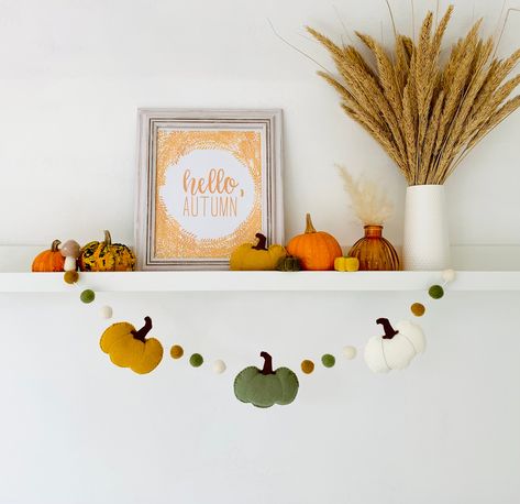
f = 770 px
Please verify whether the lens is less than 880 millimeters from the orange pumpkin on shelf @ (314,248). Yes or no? No
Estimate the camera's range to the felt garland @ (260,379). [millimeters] That's 1380 millimeters.
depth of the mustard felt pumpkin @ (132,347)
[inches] It's about 54.1 inches away.
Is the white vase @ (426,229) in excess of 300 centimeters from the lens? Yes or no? No
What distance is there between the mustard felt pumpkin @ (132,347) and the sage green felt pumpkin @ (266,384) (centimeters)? I'd say 24.9 centimeters.
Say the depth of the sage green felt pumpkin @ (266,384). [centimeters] The sage green felt pumpkin @ (266,384) sits about 137.4 centimeters away.
